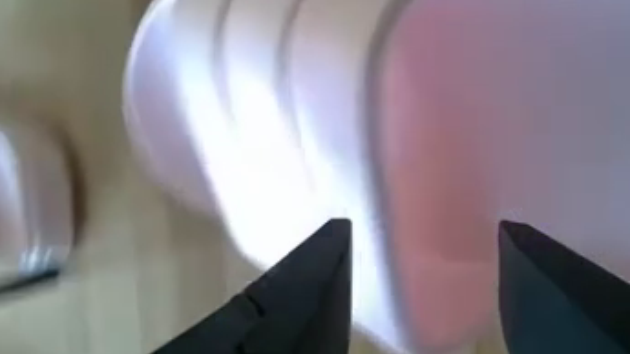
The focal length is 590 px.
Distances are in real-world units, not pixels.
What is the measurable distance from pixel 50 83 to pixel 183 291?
0.472 feet

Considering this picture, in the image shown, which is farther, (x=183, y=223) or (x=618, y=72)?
(x=183, y=223)

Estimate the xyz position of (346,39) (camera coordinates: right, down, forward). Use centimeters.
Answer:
(0.7, -3.0, 12.6)

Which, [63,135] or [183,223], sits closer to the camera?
[183,223]

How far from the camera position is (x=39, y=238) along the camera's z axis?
335mm

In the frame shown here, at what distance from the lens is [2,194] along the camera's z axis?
34.5cm

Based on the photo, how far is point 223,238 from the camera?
0.272 m

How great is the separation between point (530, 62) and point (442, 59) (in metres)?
0.020

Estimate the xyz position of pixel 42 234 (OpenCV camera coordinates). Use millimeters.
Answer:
(-144, 30, 335)

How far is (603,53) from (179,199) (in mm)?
211

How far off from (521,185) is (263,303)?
0.286 ft

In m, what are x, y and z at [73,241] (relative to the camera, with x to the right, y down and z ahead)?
(-0.137, 0.037, 0.358)

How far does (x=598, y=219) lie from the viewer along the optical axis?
0.133m

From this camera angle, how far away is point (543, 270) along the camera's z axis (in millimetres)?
80

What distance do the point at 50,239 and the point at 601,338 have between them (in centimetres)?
32.7

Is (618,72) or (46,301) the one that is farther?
(46,301)

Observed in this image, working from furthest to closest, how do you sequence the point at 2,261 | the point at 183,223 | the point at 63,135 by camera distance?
the point at 2,261 > the point at 63,135 > the point at 183,223

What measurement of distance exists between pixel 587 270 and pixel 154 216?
0.827ft

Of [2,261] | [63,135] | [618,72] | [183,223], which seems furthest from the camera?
[2,261]

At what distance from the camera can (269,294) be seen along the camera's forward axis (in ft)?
0.246

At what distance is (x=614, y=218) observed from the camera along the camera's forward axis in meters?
0.131

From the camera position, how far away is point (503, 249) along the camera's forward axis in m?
0.096

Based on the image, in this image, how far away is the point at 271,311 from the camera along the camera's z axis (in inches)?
2.77
